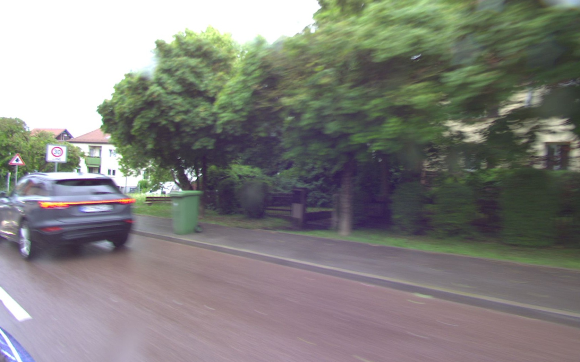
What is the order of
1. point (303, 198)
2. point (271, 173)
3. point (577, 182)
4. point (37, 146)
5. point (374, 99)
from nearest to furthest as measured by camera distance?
1. point (374, 99)
2. point (577, 182)
3. point (303, 198)
4. point (271, 173)
5. point (37, 146)

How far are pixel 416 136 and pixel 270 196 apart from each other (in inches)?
325

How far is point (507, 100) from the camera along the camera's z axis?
5376 mm

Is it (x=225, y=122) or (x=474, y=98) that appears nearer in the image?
(x=474, y=98)

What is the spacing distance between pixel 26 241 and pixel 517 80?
867cm

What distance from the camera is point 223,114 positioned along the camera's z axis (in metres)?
9.72

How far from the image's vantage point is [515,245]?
25.4 ft

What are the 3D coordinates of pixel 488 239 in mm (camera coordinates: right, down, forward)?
(4627, 1323, 8143)

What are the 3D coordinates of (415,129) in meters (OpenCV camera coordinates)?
(2.35, -0.94, 6.51)

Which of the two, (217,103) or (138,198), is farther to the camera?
(217,103)

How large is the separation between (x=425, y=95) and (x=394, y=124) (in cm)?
93

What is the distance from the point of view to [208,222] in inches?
441

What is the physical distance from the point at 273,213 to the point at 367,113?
26.1 ft

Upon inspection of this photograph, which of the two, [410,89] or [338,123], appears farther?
[338,123]

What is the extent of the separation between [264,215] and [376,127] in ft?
24.8

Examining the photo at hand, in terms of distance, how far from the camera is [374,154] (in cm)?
772

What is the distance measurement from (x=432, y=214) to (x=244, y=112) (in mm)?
5235

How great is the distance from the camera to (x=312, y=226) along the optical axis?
13148 millimetres

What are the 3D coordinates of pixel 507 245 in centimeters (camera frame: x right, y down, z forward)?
(477, 137, 767)

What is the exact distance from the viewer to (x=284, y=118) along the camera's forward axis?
26.8 feet

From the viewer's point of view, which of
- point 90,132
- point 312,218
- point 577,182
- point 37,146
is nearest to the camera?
point 577,182

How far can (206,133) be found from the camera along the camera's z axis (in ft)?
31.7

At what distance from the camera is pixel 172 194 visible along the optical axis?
8548mm
